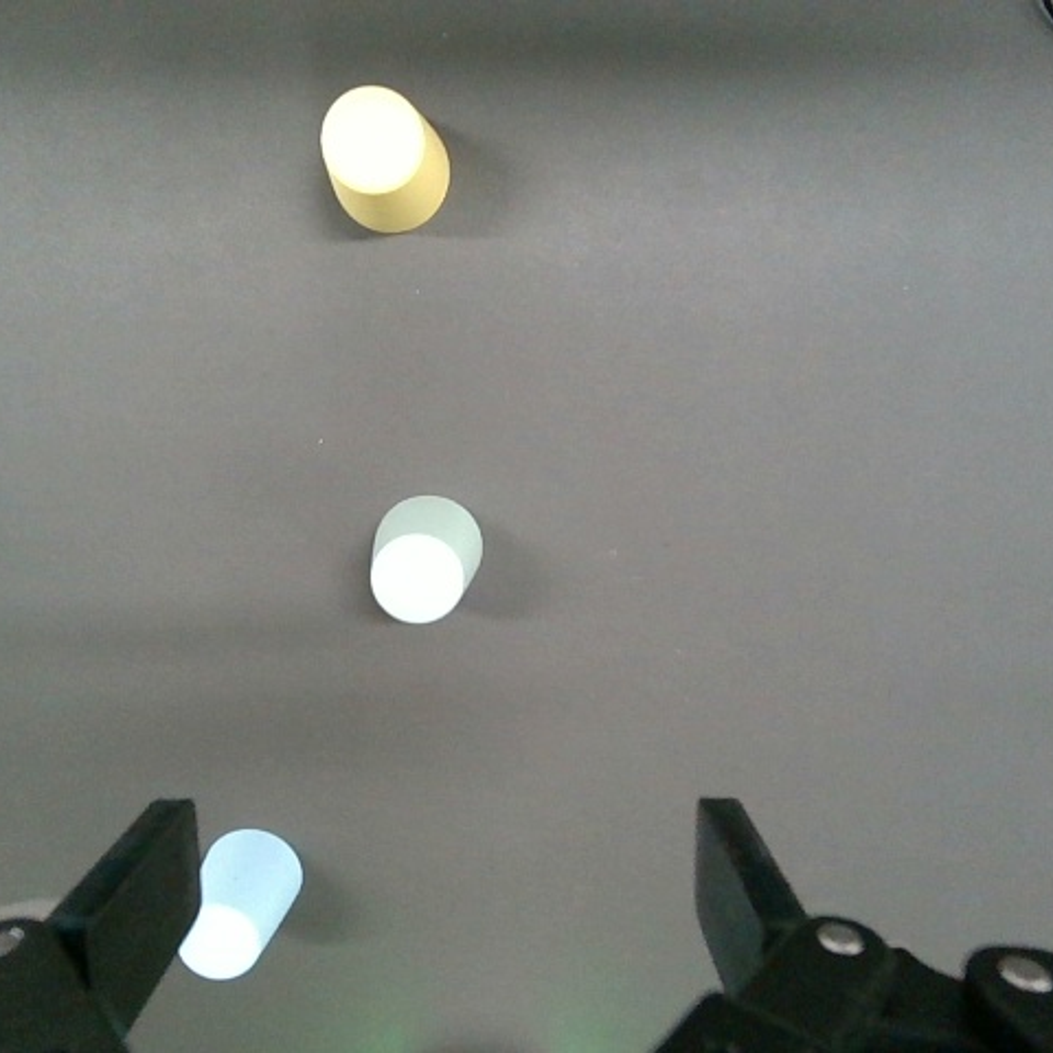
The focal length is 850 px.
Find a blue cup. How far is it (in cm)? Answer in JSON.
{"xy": [242, 907], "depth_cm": 56.9}
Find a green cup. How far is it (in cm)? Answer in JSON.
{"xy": [426, 560], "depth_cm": 49.8}
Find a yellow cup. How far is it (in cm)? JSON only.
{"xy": [380, 159], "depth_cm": 46.4}
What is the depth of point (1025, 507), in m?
0.581
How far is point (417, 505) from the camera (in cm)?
57.1
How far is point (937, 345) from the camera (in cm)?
56.1
